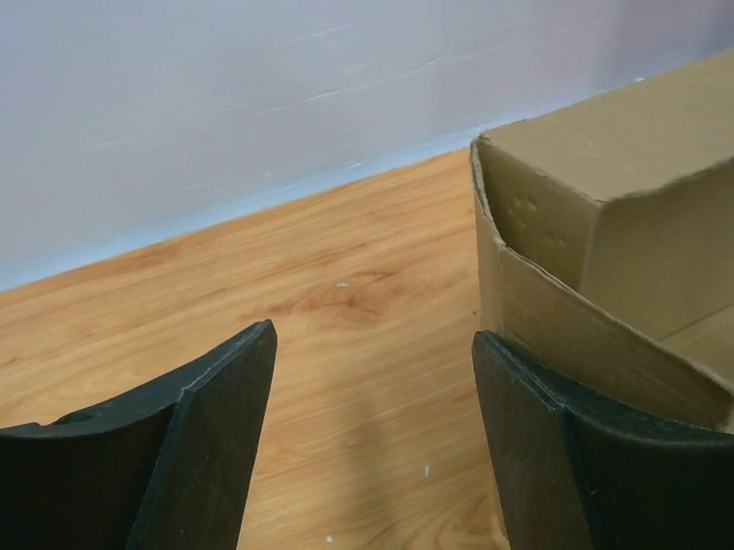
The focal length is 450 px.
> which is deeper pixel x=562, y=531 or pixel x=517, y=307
That would be pixel x=517, y=307.
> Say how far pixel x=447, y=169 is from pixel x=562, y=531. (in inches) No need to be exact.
My estimate is 16 inches.
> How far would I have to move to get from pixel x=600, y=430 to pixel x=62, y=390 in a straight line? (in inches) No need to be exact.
Estimated: 15 inches.
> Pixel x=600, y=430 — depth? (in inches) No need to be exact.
Estimated at 3 inches.
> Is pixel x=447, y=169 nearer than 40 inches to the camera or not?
Yes
